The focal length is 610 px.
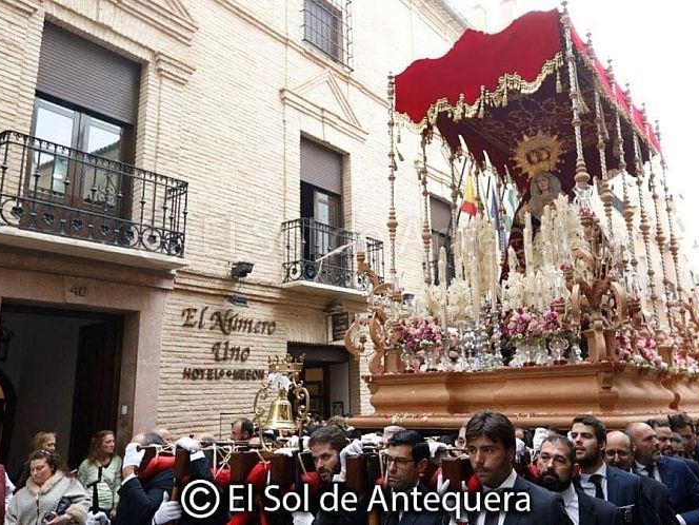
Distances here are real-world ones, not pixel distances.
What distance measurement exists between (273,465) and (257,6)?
29.6 feet

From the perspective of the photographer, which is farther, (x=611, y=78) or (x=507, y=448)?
(x=611, y=78)

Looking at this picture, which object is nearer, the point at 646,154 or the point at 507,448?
the point at 507,448

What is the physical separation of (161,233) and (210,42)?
3.32 meters

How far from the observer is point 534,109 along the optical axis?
7.20 m

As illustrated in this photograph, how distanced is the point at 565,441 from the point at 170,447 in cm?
214

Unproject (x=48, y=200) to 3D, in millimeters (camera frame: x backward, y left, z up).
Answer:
(-6915, 3337, 684)

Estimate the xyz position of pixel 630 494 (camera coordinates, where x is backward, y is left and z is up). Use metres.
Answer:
(-2.64, -1.22, -1.01)

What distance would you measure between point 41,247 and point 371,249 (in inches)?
218

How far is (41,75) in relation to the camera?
285 inches

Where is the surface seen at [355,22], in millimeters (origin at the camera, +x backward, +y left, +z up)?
(-12025, -116, 4691)

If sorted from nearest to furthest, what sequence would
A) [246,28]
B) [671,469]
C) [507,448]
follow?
1. [507,448]
2. [671,469]
3. [246,28]

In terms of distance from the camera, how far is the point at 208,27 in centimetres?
918

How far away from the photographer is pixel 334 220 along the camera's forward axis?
10.9m

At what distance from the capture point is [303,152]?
34.2ft

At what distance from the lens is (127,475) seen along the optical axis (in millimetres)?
3203

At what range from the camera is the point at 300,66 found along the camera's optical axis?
1053 centimetres

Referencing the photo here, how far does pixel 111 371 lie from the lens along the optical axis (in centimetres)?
765

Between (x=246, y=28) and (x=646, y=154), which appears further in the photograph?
(x=246, y=28)

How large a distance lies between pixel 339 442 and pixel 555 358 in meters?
2.82

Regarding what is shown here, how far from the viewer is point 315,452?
8.92ft

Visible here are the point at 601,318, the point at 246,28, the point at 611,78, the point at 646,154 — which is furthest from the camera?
the point at 246,28

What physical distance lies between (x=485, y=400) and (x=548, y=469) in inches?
114
